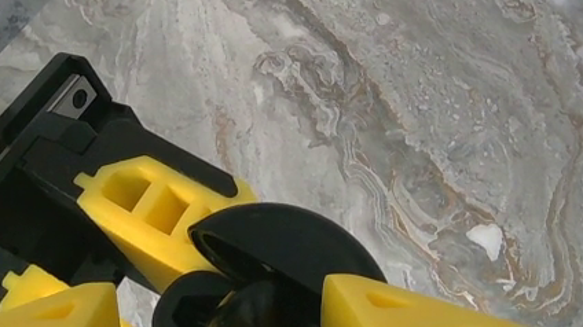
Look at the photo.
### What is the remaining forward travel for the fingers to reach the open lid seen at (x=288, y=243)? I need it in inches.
0.4 inches

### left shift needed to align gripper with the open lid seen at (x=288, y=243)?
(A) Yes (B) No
B

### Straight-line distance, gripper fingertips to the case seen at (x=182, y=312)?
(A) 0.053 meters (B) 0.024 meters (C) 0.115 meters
B

